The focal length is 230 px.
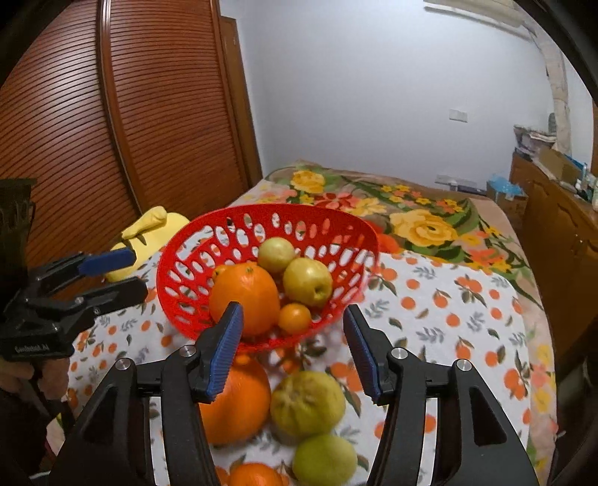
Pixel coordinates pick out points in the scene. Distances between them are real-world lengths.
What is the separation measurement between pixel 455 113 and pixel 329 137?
1.193 meters

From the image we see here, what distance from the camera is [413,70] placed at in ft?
4.068

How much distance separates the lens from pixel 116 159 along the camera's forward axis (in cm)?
66.0

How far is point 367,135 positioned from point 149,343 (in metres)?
2.095

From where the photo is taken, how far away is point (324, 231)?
1.022 ft

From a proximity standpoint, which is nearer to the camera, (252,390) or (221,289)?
(252,390)

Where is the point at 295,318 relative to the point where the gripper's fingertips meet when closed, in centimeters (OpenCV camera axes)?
(0.2, 3.9, 11.0)

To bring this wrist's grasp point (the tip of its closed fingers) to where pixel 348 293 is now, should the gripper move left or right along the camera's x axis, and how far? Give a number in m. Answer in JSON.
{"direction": "right", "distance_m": 0.057}

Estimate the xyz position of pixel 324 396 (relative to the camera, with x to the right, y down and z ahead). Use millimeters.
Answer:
(23, 107, 141)

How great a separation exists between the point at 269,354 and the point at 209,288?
0.387 ft

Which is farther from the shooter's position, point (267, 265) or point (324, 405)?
point (267, 265)

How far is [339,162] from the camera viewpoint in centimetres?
207.5

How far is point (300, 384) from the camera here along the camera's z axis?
150 mm

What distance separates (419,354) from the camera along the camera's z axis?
8.03 inches

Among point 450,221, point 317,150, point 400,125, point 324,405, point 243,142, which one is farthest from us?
point 317,150

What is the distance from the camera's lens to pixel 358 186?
1.213 m

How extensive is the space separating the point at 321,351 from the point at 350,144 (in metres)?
2.047

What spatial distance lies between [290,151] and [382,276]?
216.8 centimetres

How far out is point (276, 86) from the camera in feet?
5.949

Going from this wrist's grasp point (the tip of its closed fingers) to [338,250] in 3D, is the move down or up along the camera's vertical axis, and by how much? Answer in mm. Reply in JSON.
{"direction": "up", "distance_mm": 33}

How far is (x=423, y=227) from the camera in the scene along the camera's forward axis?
2.818 ft

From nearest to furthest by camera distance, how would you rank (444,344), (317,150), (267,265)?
(444,344)
(267,265)
(317,150)

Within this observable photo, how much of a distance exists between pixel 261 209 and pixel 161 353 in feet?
0.822

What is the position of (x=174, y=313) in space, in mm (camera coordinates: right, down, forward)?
(-116, 64, 197)

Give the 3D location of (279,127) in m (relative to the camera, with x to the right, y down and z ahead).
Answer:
(-0.134, -1.206, 2.090)

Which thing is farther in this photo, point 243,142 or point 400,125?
point 400,125

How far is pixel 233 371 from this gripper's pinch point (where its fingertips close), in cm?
8.2
